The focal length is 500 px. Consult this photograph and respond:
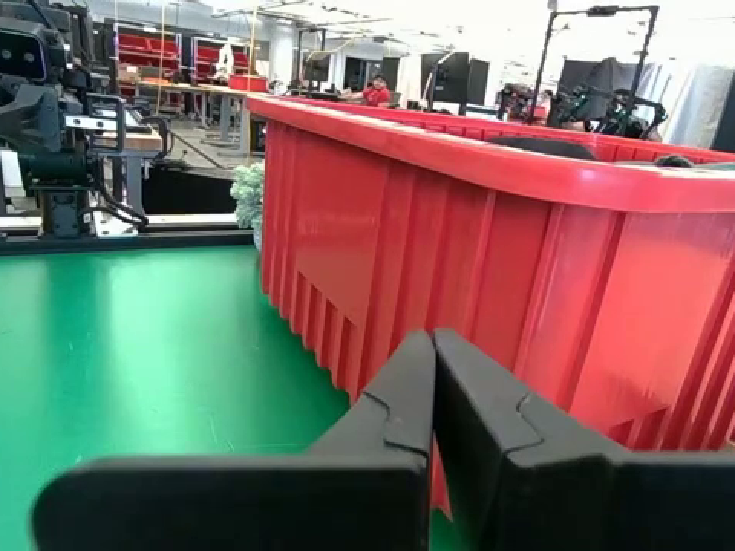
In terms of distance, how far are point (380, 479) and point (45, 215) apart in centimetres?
75.0

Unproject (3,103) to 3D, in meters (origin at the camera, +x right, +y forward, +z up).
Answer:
(-0.346, 0.472, 0.164)

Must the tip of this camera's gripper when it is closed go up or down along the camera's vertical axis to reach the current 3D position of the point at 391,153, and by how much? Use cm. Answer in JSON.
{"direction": "up", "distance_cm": 8.2}

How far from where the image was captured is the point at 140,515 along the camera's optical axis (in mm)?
35

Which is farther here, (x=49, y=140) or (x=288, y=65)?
(x=288, y=65)

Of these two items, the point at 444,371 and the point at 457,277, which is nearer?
the point at 444,371

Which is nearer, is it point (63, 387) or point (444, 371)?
point (444, 371)

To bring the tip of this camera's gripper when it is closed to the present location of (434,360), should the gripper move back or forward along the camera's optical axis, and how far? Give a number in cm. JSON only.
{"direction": "back", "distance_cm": 2.3}

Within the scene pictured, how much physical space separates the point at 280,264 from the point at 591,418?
0.309m

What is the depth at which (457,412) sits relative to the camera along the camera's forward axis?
0.080 m

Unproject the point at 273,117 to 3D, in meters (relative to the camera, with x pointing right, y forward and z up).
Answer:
(-0.076, 0.401, 0.128)

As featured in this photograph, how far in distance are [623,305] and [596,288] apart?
0.074 feet

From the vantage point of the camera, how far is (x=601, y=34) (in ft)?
11.839

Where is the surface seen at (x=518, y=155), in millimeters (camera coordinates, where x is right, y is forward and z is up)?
(61, 197, 48)

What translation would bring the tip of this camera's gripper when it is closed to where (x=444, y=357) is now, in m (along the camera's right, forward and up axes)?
(0.001, -0.021, 0.004)

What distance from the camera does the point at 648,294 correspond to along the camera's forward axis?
229 millimetres

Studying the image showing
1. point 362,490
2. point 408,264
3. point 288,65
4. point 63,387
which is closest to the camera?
point 362,490

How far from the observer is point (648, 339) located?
0.796 feet

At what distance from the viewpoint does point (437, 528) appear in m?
0.284

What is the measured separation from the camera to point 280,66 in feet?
16.015

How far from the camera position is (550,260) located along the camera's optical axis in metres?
0.198

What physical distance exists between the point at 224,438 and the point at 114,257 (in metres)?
0.398

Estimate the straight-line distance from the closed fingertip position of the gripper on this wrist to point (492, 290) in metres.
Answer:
0.123

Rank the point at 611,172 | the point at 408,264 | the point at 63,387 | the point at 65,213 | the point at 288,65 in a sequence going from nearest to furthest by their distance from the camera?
the point at 611,172 < the point at 408,264 < the point at 63,387 < the point at 65,213 < the point at 288,65

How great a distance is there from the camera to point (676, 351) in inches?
10.29

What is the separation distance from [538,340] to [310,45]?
520.0cm

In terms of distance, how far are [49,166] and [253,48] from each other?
468.1 cm
